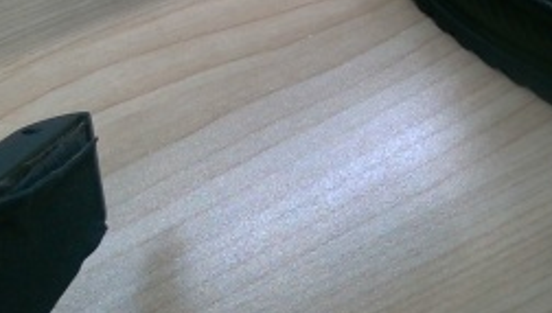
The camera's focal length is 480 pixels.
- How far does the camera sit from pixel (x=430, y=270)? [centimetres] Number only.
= 11.4
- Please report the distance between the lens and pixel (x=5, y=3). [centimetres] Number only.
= 15.4
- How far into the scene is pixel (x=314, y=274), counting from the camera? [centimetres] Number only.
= 11.5
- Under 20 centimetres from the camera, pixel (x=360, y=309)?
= Yes
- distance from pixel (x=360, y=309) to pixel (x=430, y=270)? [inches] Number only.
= 0.8
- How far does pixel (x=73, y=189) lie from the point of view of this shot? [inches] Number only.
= 3.2
